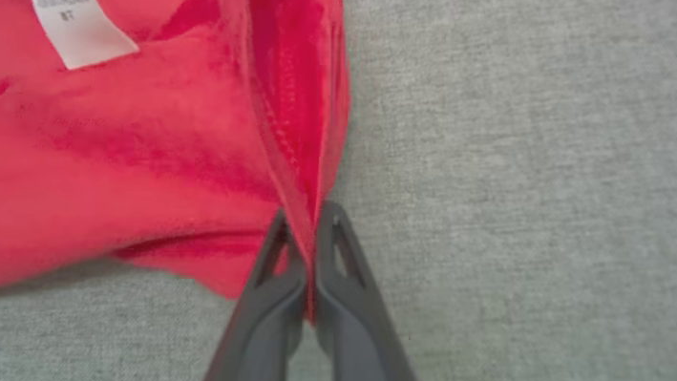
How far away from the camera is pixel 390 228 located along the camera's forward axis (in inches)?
4.79

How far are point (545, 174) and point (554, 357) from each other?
0.04 metres

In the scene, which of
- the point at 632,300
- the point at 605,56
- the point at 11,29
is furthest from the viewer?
the point at 11,29

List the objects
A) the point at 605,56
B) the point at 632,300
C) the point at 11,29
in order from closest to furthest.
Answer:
the point at 632,300
the point at 605,56
the point at 11,29

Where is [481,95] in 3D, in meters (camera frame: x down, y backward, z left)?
(-0.027, -0.132, -0.040)

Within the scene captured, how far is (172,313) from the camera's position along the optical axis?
0.12m

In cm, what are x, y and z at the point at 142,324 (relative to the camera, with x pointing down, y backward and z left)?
(3.6, -12.4, 5.3)

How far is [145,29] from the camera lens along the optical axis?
0.15m

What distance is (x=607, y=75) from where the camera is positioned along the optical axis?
12.9 cm

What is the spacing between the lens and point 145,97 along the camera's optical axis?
0.13m

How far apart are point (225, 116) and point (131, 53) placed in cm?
4.7

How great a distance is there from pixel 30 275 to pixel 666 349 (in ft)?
0.54

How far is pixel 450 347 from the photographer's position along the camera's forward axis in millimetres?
110

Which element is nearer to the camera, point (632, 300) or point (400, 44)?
point (632, 300)

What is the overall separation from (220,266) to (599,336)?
0.09 m

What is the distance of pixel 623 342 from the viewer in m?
0.11

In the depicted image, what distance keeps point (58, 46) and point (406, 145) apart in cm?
11.0

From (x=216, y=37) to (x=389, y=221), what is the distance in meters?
0.08

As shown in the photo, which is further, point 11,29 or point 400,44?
point 11,29

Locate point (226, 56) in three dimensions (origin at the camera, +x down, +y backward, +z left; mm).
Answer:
(-39, -136, 33)

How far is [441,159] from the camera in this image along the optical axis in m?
0.13

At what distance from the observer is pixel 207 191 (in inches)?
5.06

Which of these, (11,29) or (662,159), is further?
(11,29)
